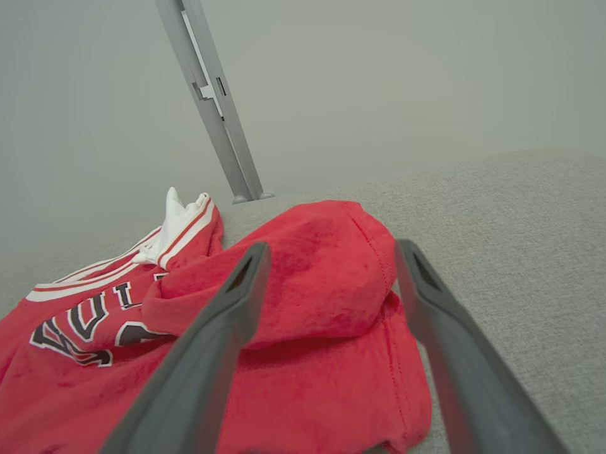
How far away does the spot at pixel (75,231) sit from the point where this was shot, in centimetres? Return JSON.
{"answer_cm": 83.5}

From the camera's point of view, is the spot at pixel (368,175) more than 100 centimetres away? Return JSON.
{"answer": false}

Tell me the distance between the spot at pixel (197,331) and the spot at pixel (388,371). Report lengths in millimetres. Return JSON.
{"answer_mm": 140}

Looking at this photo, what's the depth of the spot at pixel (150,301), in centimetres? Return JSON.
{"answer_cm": 19.3}

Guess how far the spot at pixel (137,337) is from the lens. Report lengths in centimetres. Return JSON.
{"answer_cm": 20.8}

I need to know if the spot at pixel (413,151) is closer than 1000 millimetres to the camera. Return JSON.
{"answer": true}

